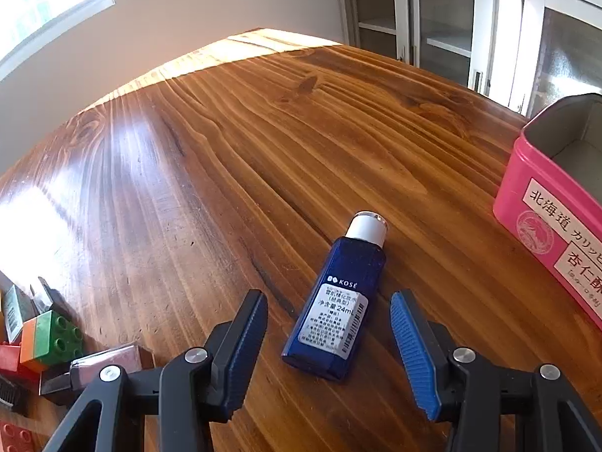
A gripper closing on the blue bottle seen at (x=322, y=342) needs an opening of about 0.027 meters.
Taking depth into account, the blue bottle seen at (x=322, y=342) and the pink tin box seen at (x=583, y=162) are 0.265 meters apart.
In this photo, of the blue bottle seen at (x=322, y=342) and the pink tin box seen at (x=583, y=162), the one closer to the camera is the blue bottle.
